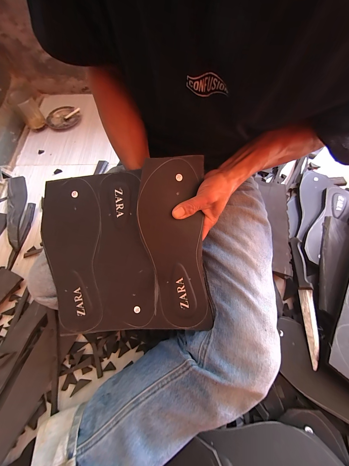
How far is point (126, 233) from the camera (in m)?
0.263
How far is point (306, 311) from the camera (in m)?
0.370
